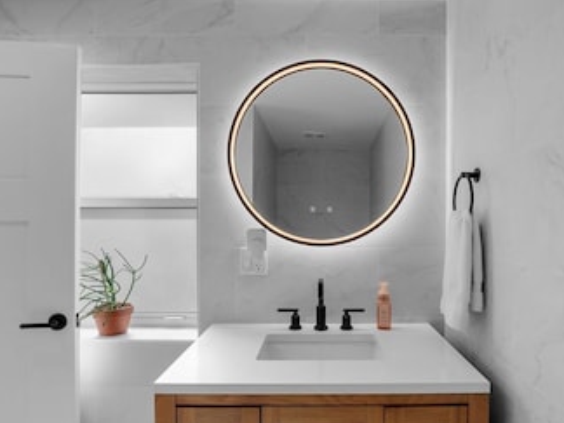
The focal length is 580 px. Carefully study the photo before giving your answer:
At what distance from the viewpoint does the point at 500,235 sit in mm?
1719

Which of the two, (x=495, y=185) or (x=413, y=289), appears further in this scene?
(x=413, y=289)

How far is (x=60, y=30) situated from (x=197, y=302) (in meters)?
1.26

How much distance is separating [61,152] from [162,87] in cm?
59

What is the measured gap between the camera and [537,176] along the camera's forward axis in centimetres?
144

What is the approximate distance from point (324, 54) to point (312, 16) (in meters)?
0.16

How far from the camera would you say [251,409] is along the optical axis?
1.60 m

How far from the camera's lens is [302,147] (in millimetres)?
2405

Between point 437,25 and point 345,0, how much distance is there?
15.5 inches

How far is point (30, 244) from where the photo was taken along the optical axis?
2.25 m

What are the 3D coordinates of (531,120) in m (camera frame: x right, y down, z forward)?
(0.63, -0.23, 1.46)

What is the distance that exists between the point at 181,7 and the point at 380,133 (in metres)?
0.97

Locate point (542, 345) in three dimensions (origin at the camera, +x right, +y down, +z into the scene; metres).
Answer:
(0.65, 0.33, 1.40)

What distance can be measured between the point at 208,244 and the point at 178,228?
269mm

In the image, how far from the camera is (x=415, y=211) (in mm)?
2416

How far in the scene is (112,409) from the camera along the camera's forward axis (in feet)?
8.00

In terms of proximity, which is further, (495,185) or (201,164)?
(201,164)

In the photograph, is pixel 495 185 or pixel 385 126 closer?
pixel 495 185

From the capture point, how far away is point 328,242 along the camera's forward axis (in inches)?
94.8

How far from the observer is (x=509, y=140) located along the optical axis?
163 centimetres

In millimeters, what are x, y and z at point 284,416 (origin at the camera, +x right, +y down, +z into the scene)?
(9, 574, 1596)
